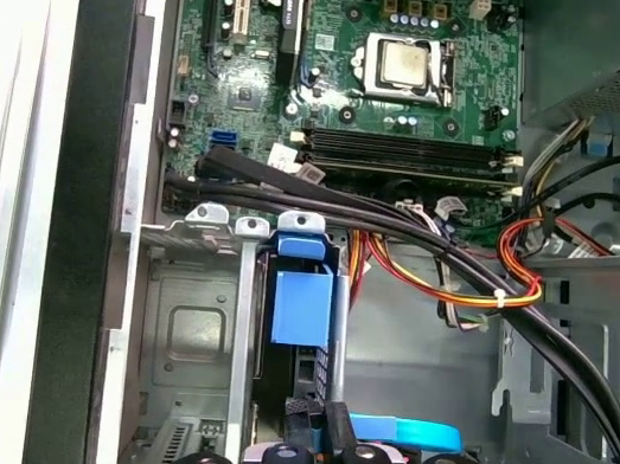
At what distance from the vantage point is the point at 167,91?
30.0 cm

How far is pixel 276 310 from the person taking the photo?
0.166 meters

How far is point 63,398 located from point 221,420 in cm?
18.1

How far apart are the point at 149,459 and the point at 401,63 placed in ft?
0.951

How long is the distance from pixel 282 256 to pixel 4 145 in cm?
24.9

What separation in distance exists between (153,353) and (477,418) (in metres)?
0.229

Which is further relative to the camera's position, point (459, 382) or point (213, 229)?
point (459, 382)

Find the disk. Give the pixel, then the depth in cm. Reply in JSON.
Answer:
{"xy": [300, 302], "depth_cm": 16.8}

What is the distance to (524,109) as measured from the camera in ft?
1.156

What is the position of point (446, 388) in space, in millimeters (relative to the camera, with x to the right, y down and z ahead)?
(96, 111, 334)

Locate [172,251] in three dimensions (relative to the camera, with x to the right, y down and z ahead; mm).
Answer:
(-92, 13, 310)

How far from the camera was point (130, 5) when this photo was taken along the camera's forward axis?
153mm

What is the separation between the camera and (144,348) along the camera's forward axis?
30.2 centimetres

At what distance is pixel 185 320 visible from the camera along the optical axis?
1.017ft

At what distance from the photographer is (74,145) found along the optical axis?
0.479 ft

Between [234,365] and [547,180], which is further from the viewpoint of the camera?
[547,180]

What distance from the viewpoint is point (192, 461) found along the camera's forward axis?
0.104 metres

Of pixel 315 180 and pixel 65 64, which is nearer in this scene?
pixel 315 180
